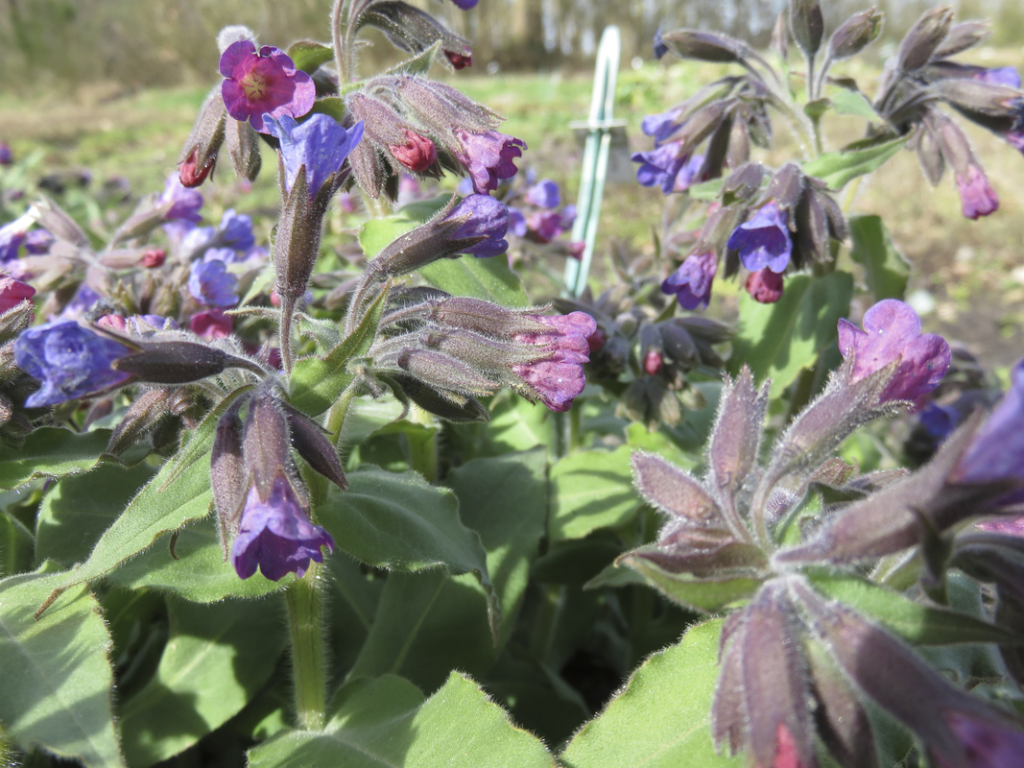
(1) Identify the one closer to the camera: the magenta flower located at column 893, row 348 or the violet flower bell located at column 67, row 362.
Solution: the violet flower bell
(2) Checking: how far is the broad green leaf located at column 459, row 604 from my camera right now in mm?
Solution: 222 millimetres
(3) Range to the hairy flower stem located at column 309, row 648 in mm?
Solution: 190 millimetres
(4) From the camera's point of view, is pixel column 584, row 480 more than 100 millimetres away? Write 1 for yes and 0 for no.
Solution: 1
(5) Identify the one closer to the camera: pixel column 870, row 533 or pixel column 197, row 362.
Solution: pixel column 870, row 533
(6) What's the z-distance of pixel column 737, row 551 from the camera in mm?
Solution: 143 millimetres
